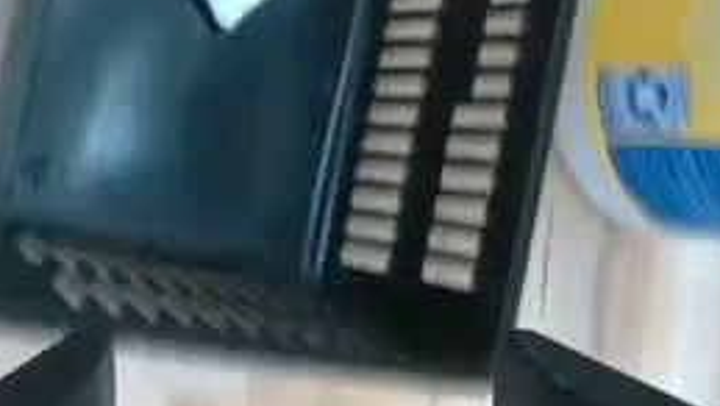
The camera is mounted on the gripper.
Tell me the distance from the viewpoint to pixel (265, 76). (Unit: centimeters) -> Maybe 21.2 cm.
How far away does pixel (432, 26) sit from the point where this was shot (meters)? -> 0.217 m from the camera.
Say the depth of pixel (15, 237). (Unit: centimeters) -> 17.7 cm or so.
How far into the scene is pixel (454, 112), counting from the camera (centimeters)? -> 20.8 cm.
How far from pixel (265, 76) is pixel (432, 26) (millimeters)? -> Somewhere around 41 mm.
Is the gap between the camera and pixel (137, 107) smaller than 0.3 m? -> yes
